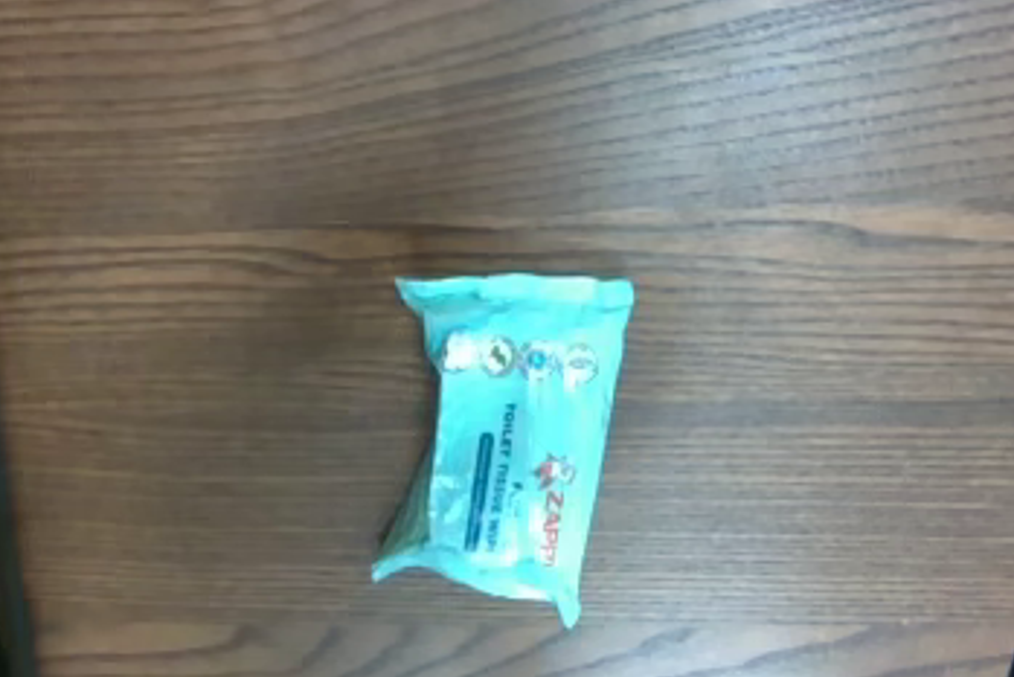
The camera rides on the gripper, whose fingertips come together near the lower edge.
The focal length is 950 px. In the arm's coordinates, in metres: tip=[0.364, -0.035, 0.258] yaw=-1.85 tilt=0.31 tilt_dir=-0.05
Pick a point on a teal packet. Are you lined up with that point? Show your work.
Teal packet: pixel (524, 332)
Going straight down, the gripper lands at: (542, 321)
Error right in the picture ≈ -0.006 m
Error up in the picture ≈ -0.004 m
Picture right, in the arm's axes = (cos(yaw), sin(yaw)) = (cos(-1.85), sin(-1.85)) = (-0.276, -0.961)
Picture up, in the arm's axes = (-sin(yaw), cos(yaw)) = (0.961, -0.276)
Move = error right · picture right + error up · picture up = -0.006 · (-0.276, -0.961) + (-0.004) · (0.961, -0.276) = (-0.002, 0.007) m
Goal = tip + move = (0.364, -0.035) + (-0.002, 0.007) = (0.362, -0.028) m
Length of the move = √((-0.002)² + 0.007²) = 0.007 m
Lined up (within 0.02 m)? 0.007 < 0.02, so yes
